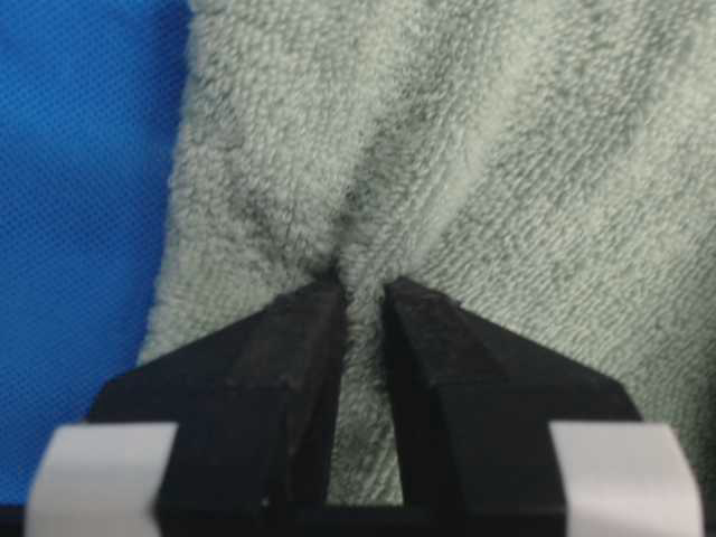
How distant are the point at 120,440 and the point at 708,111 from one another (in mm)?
122

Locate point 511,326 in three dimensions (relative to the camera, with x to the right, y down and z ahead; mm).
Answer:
(32, 12, 137)

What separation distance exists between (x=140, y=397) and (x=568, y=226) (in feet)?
0.289

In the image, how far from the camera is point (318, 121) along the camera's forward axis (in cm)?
12.5

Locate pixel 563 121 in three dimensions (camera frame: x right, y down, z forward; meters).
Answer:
(0.041, -0.027, 0.134)

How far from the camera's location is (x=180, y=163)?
12.5 cm

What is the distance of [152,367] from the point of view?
0.098 meters

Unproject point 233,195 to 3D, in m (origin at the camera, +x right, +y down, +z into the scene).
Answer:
(-0.020, -0.012, 0.125)

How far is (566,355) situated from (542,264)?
0.100 ft

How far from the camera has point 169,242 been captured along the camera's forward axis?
0.128 meters

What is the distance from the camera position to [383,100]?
12.7 centimetres

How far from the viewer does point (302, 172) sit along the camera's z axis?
4.93 inches

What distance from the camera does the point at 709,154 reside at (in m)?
0.142

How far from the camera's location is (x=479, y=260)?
137 millimetres

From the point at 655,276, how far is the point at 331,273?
0.068 metres

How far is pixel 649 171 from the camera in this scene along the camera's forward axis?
0.456 ft

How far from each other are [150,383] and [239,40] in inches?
2.36

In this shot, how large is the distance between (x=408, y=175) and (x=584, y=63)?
0.132 feet
